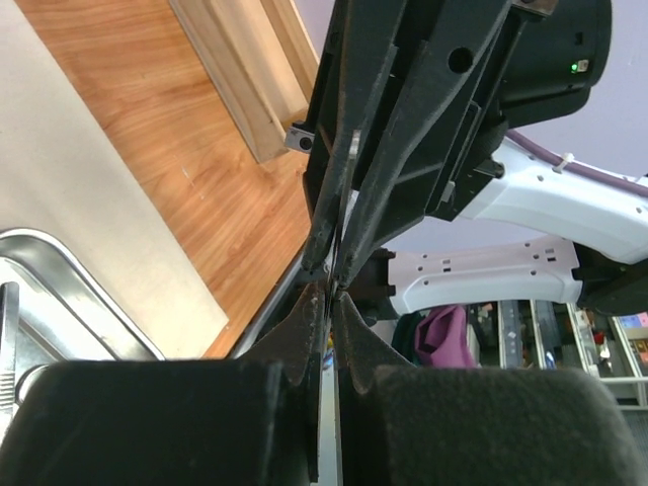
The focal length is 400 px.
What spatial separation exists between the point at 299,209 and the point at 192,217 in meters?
0.22

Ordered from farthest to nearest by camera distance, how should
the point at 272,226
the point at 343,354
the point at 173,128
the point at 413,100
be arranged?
the point at 272,226 > the point at 173,128 > the point at 413,100 > the point at 343,354

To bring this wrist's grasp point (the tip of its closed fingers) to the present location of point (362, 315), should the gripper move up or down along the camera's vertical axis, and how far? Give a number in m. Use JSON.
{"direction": "down", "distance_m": 0.060}

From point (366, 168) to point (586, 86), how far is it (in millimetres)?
174

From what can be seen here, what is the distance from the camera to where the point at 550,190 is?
29.5 centimetres

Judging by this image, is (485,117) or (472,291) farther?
(472,291)

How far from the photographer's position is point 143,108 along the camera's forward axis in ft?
1.29

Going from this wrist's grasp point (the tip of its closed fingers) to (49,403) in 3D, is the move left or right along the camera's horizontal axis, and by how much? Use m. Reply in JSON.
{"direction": "left", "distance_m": 0.022}

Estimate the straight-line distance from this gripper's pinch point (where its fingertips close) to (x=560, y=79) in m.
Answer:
0.18

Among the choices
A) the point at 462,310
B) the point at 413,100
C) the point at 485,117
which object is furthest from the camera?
the point at 462,310

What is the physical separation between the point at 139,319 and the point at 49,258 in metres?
0.10

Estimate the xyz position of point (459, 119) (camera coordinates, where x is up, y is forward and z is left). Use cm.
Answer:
(4.7, 14.7, -4.8)

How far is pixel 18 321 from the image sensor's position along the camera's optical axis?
0.26 meters

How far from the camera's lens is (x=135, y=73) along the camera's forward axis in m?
0.39

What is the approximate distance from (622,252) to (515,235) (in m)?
0.38

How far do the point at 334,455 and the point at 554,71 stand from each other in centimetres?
51.1

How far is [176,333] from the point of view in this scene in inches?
14.46

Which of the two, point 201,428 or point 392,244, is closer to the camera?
point 201,428

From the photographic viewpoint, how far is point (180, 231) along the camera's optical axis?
0.40m

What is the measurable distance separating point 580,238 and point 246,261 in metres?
0.35

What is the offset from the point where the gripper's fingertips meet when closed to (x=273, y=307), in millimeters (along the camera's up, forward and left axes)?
(-58, 353, 71)

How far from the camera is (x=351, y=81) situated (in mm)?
122

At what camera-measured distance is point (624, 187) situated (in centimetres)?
31.4

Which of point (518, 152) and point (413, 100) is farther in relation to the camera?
point (518, 152)

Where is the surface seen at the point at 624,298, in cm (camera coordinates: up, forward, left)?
(-4.8, 36.4, -27.4)

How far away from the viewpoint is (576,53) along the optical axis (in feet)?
0.65

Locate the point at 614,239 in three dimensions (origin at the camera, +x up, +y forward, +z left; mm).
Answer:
(6, 323, -235)
